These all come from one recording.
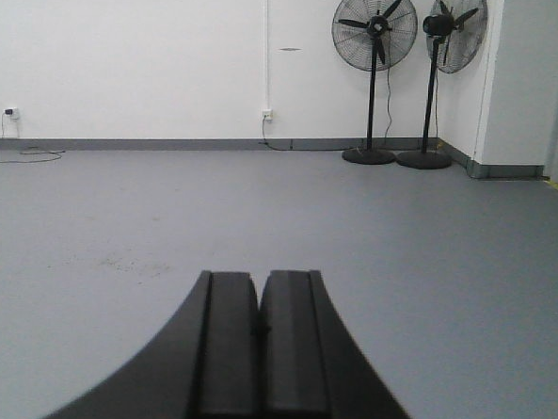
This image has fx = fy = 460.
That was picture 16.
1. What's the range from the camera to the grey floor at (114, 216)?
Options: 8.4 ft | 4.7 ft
8.4 ft
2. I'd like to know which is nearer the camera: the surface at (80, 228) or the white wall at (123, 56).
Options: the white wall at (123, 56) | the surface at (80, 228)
the surface at (80, 228)
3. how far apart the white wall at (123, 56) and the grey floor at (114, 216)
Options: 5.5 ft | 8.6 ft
5.5 ft
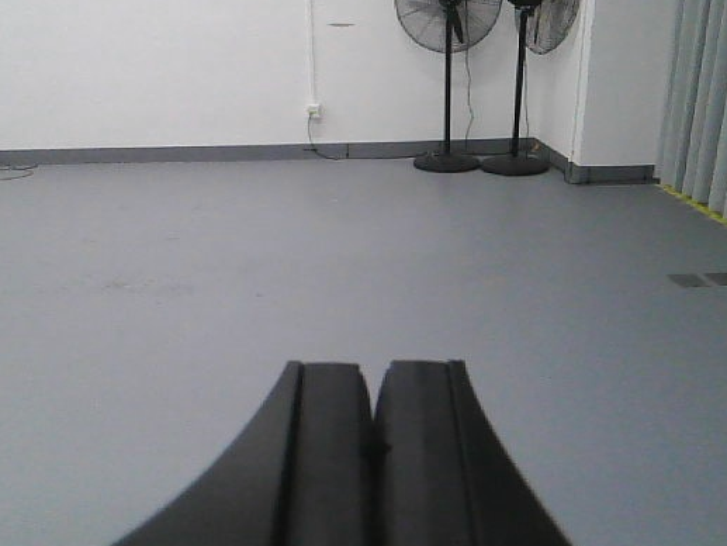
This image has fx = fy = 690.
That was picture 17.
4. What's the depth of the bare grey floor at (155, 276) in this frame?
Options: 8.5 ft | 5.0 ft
8.5 ft
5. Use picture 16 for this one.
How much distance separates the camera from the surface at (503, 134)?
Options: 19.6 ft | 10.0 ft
10.0 ft
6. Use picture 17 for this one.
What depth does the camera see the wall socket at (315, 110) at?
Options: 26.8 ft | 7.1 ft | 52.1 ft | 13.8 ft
13.8 ft
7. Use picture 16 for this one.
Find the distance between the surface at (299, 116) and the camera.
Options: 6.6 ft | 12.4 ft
12.4 ft
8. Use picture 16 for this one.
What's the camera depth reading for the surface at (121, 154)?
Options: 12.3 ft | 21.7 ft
12.3 ft
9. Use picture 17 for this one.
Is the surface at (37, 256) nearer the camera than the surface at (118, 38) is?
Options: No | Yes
Yes
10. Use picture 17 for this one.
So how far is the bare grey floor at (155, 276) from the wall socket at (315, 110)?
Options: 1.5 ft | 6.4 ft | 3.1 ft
6.4 ft
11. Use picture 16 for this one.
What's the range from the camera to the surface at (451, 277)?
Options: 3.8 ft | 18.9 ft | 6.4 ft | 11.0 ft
6.4 ft
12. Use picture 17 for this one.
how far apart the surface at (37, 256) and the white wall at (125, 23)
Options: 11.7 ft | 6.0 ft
6.0 ft
